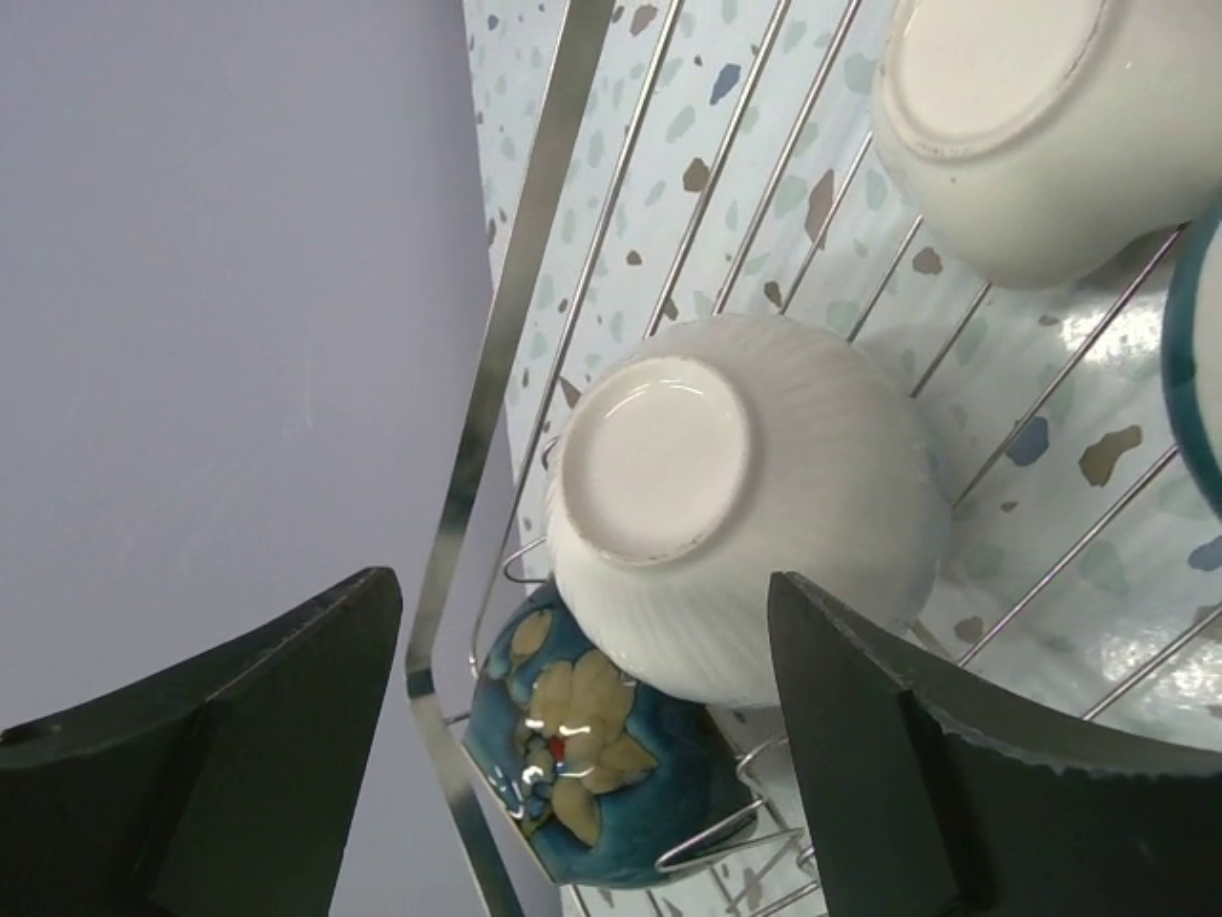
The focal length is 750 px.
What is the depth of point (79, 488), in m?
0.393
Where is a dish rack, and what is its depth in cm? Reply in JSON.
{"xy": [1156, 663], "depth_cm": 19.5}
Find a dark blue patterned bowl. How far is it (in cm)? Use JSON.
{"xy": [608, 768], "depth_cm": 23.4}
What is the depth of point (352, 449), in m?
0.476
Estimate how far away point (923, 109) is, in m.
0.171
